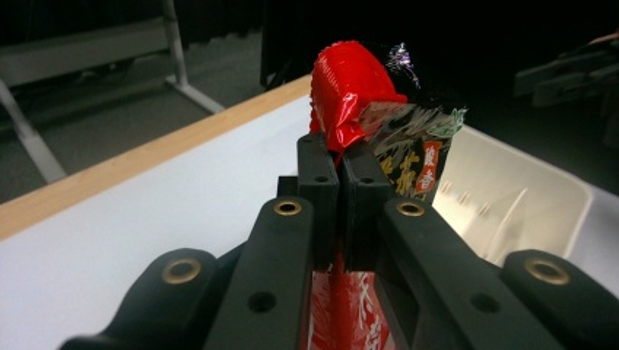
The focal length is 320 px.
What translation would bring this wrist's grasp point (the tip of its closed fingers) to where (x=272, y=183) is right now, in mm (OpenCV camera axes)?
(-51, 14, 290)

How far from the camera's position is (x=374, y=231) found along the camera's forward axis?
84 mm

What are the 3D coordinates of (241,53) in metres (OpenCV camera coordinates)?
(-0.498, -0.901, 2.327)

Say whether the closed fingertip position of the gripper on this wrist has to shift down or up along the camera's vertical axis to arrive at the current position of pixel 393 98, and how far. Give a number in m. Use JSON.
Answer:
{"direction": "up", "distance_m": 0.022}

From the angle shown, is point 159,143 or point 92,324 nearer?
point 92,324

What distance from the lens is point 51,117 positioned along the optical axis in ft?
5.07

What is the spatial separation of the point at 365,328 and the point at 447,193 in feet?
1.10

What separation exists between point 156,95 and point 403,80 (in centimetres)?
193.6

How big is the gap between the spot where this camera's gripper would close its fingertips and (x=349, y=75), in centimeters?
3.3

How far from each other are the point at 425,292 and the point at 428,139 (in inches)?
3.90

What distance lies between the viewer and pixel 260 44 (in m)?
2.49

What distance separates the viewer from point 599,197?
0.43 m

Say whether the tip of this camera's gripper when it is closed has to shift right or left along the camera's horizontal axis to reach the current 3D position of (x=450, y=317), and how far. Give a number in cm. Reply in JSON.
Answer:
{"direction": "right", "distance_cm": 1.7}

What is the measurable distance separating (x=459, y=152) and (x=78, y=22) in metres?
2.02

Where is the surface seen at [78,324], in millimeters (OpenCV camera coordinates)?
(-186, 120, 252)

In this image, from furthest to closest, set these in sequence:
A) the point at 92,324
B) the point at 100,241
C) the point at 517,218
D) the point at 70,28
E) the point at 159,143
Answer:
1. the point at 70,28
2. the point at 159,143
3. the point at 517,218
4. the point at 100,241
5. the point at 92,324

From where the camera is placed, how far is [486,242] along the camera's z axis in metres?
0.35

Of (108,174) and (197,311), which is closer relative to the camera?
(197,311)

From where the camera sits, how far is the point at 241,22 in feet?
8.14

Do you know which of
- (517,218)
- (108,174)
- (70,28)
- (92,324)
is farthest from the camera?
(70,28)

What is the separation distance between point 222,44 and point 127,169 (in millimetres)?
2280

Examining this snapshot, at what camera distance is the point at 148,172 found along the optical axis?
1.278ft

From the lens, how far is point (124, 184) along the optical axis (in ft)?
1.22

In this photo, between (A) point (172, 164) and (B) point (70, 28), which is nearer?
(A) point (172, 164)

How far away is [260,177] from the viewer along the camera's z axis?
1.323 feet

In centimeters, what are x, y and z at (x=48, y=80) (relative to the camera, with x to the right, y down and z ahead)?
(-140.5, -51.1, 169.5)

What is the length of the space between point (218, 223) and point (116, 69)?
1983mm
